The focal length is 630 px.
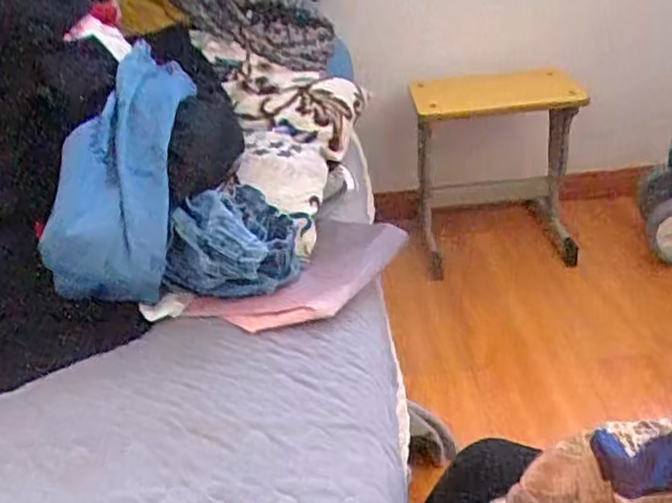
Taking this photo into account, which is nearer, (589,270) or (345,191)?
(345,191)

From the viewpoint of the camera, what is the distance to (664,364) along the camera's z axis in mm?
1215

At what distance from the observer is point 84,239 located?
599 millimetres

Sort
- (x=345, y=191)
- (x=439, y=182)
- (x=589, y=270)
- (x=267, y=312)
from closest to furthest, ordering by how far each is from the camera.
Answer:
(x=267, y=312) < (x=345, y=191) < (x=589, y=270) < (x=439, y=182)

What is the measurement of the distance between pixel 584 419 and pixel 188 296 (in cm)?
87.8

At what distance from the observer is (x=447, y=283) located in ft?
4.75

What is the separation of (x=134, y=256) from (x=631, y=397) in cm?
101.5

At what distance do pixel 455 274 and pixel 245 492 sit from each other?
1.04 metres

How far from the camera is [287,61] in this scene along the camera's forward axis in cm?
109.4

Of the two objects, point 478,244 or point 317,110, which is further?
point 478,244

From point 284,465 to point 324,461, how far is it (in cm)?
3.3

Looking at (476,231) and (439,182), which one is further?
(439,182)

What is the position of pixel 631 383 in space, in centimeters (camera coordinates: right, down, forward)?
(56.7, 25.3, 121.0)

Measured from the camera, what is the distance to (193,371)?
61.8cm

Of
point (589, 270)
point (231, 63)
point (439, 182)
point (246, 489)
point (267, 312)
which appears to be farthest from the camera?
point (439, 182)

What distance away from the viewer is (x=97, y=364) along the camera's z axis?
645mm

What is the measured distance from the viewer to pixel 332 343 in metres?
0.64

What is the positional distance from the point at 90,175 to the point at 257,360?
25.2 centimetres

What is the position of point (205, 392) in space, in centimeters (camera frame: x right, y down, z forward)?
(-12.1, 13.2, 58.6)

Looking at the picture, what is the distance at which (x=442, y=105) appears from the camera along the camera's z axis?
49.75 inches

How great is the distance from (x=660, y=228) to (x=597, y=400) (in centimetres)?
41.7

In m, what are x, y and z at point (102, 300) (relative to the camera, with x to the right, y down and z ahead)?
(-0.255, 0.054, 0.688)

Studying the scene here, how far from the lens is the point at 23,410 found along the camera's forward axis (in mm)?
598
